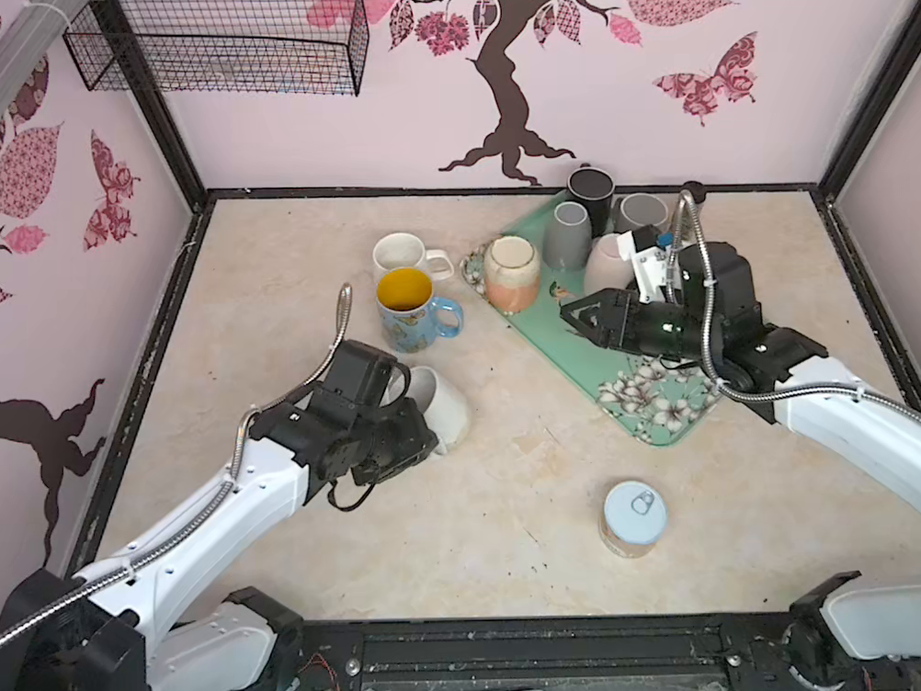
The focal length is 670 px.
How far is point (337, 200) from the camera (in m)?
1.233
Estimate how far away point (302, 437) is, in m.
0.587
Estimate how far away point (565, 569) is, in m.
0.825
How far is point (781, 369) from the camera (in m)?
0.590
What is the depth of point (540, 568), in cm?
82.4
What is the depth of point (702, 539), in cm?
84.7
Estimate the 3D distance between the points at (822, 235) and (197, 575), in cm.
109.8
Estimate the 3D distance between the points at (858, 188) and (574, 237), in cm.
57.4
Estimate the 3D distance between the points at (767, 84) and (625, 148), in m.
0.261
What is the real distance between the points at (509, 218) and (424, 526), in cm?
54.2
